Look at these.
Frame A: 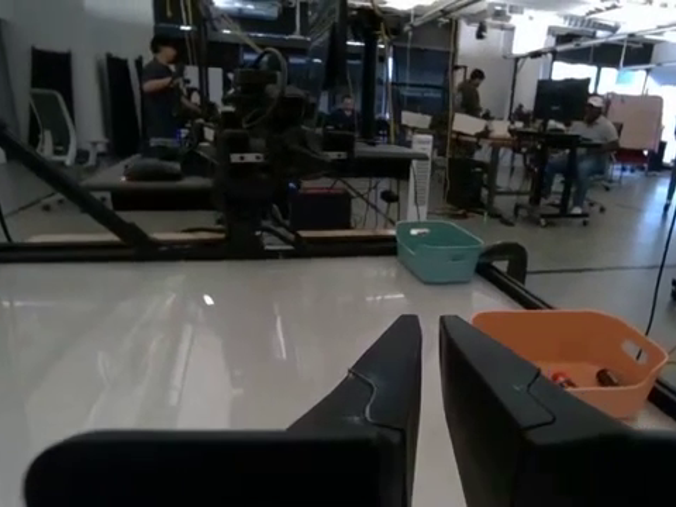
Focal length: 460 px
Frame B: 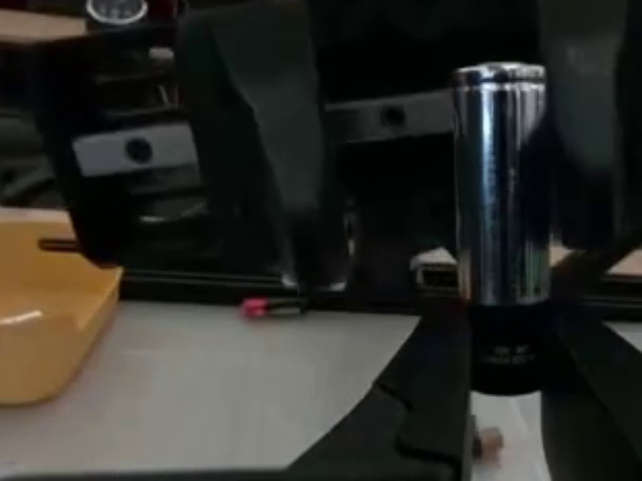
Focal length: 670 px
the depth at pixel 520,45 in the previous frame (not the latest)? 16 ft.
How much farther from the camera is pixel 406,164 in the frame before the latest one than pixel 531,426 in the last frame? 2 ft.
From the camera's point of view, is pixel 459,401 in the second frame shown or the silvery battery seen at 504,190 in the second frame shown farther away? The silvery battery seen at 504,190 in the second frame shown.
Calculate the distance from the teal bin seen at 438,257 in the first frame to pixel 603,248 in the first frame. 12 ft.
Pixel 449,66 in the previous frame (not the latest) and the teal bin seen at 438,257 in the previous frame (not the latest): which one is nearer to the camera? The teal bin seen at 438,257 in the previous frame (not the latest).
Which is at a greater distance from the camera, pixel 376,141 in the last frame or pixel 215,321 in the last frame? Pixel 215,321 in the last frame.
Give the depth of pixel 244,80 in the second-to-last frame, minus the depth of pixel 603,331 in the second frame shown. 2 ft.
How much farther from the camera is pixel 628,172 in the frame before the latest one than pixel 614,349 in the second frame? 16 ft.
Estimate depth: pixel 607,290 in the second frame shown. 2 ft.
